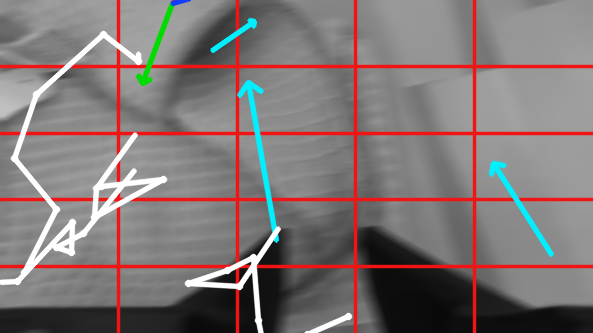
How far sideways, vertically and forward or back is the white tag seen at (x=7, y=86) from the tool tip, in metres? left: 0.14 m, up: 0.05 m, forward: 0.06 m
